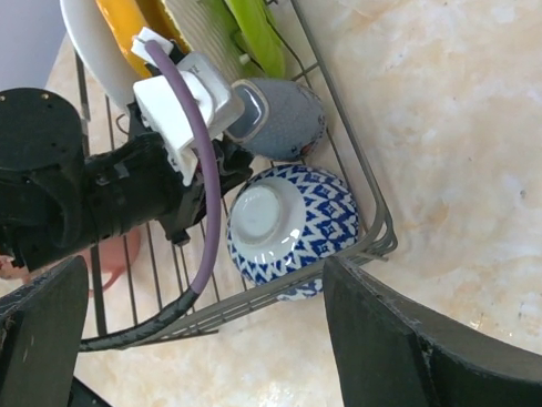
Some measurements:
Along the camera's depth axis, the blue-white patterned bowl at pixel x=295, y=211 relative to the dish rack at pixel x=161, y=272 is closer.
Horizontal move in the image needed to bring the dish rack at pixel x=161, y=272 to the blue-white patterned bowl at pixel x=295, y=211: right.
